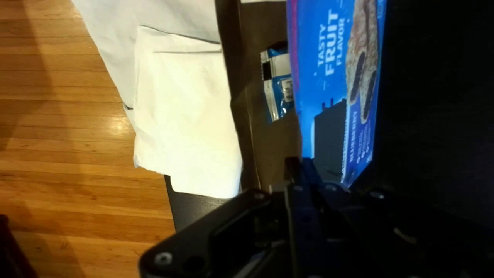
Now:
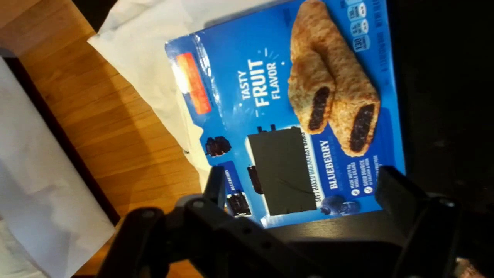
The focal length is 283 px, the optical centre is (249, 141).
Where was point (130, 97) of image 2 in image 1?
[39, 14]
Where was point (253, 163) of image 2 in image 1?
moved
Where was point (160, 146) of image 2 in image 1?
[67, 81]
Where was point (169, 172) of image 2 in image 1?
[72, 113]
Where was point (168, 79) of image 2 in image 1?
[127, 26]
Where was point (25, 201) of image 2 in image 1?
out of view
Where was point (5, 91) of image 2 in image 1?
out of view
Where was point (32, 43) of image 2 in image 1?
out of view
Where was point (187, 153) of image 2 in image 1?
[127, 110]
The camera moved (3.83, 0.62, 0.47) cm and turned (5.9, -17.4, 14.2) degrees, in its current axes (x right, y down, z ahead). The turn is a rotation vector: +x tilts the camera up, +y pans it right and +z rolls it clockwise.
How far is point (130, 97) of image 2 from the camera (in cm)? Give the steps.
Match in image 1: (39, 14)
Lens distortion: small
With the camera's turn undone = (39, 14) rotated by (-5.9, 17.4, -14.2) degrees = (138, 99)
Shift in x = 138 - 130 = 8 px, too small to triangulate
Depth by eye: about 133.3 cm
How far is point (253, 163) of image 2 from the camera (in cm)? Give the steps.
Match in image 1: it moved, so can't triangulate
Depth by eye: about 28.9 cm
